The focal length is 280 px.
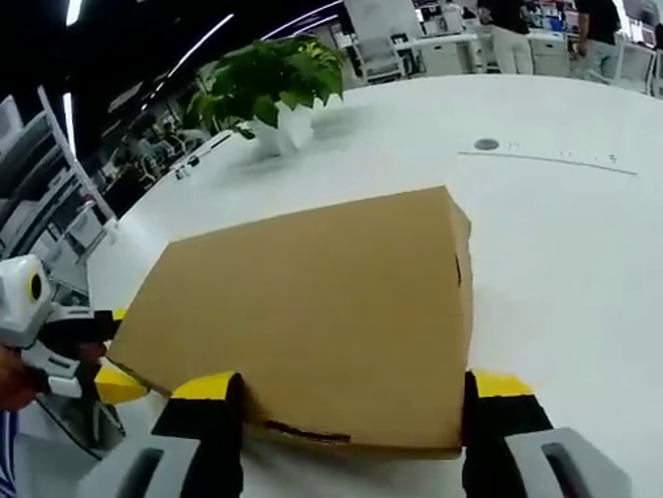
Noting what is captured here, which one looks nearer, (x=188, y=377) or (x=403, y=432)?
(x=403, y=432)

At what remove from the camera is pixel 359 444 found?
80mm

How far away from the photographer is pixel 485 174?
307mm

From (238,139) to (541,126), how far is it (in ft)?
3.515

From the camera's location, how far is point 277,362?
11.7 cm

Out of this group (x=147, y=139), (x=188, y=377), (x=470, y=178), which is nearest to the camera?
(x=188, y=377)

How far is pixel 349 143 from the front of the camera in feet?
1.739

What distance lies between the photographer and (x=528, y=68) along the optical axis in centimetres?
156.4

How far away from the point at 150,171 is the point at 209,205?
5560 millimetres

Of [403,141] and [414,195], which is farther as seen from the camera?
[403,141]

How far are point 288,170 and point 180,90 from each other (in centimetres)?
621.8

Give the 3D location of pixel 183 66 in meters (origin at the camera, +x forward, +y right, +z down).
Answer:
(4.453, -3.331, -3.994)

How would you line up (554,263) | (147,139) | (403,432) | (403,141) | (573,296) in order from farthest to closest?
(147,139) → (403,141) → (554,263) → (573,296) → (403,432)

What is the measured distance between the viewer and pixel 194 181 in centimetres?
85.4

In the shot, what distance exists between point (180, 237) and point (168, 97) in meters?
6.139

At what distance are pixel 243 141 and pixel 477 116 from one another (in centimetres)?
84.8

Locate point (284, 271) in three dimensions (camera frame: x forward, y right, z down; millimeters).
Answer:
(161, -28, 13)

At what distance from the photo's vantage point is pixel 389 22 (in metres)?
3.736

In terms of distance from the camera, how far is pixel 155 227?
0.708 m

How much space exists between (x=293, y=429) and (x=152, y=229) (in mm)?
818

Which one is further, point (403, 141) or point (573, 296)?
point (403, 141)

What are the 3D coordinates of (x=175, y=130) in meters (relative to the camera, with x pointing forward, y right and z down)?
(4.908, -3.409, -2.547)

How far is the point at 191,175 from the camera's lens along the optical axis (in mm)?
980
